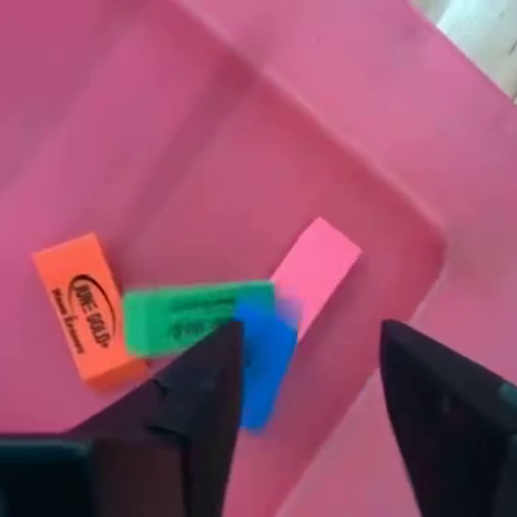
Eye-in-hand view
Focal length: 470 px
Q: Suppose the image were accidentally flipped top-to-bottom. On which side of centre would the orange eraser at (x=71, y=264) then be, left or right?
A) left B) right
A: A) left
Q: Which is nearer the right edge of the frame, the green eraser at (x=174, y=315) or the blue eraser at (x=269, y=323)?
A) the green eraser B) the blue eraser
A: B) the blue eraser
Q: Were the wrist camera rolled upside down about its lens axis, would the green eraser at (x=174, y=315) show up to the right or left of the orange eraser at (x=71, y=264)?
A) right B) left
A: B) left
